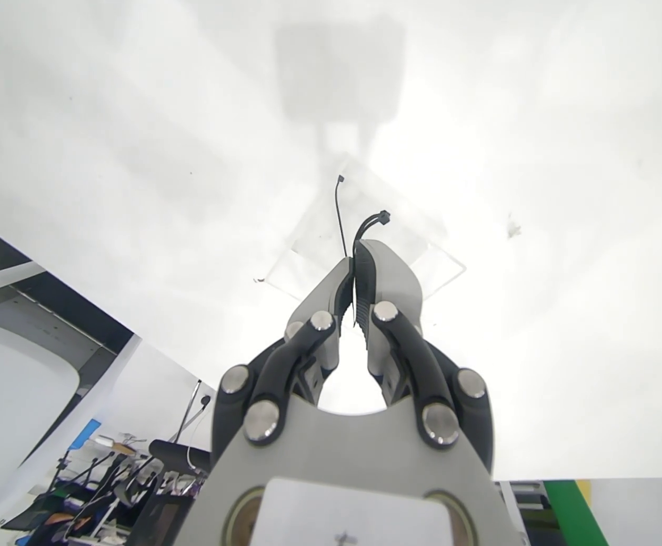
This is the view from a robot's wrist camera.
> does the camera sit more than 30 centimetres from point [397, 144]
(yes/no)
no
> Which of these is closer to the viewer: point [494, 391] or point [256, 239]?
point [256, 239]
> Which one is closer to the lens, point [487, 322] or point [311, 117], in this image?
point [311, 117]
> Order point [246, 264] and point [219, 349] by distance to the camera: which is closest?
point [246, 264]
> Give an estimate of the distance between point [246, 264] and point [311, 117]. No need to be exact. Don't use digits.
fourteen centimetres
